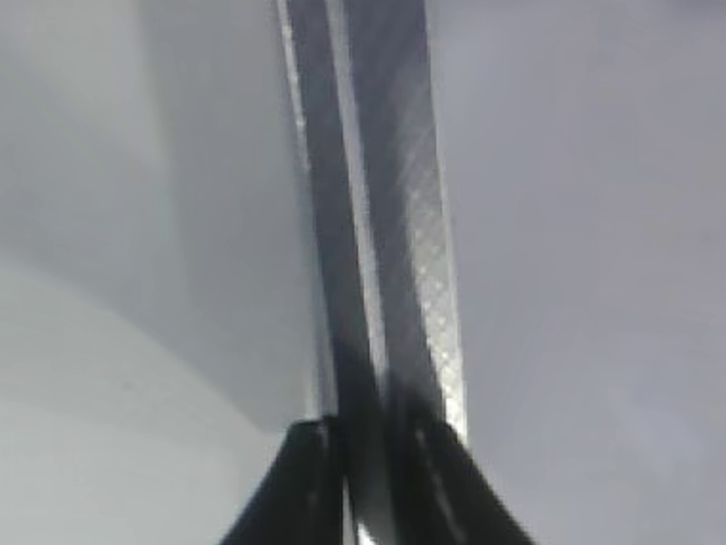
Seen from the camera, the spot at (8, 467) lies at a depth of 139 mm.
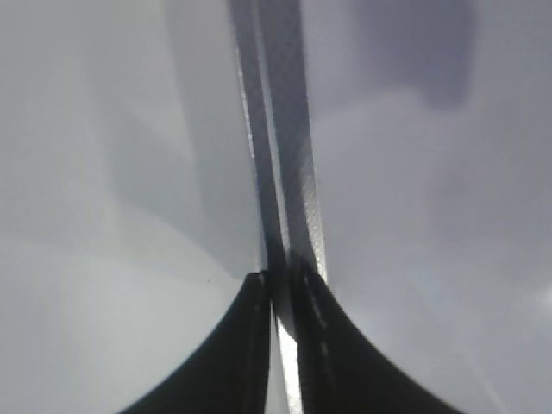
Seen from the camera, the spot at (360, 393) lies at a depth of 66 mm.
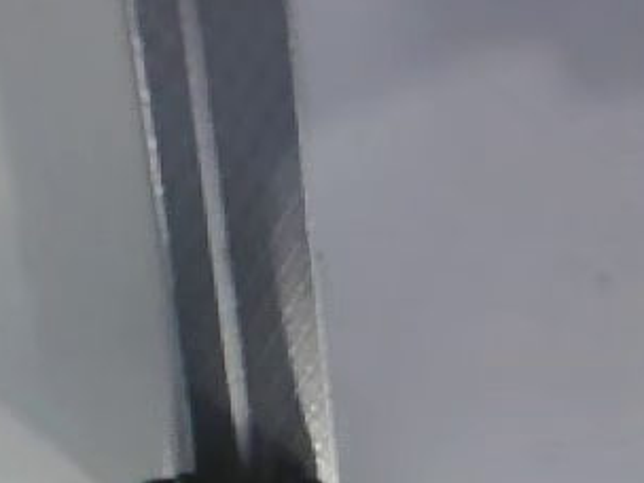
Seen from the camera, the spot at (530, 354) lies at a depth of 148 mm.
